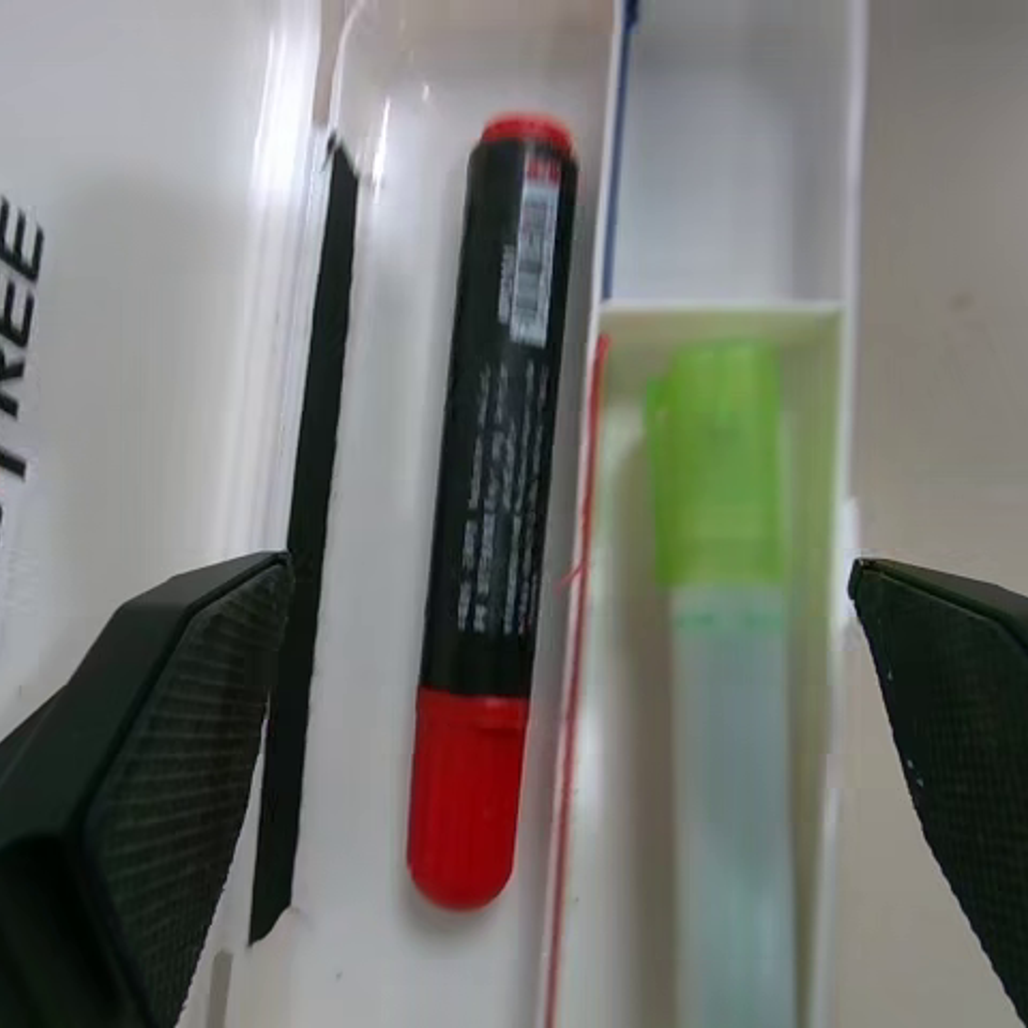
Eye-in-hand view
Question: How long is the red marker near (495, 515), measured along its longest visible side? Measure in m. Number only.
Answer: 0.134

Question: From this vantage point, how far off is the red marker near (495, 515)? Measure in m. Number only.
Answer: 0.139

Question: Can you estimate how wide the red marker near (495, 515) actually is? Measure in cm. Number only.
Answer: 1.8

